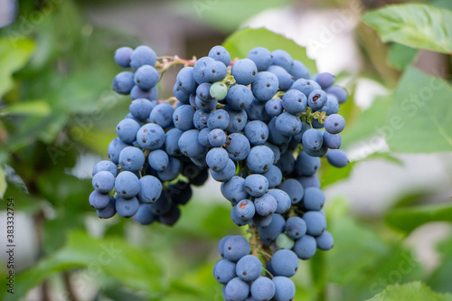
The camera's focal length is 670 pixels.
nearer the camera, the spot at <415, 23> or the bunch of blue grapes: The bunch of blue grapes.
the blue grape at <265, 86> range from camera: 0.342 meters.
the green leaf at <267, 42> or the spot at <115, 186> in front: The spot at <115, 186>.
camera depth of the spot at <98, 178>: 0.333 meters.
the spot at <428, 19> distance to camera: 0.425 meters.
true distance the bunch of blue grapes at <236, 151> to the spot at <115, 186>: 0.063 meters.
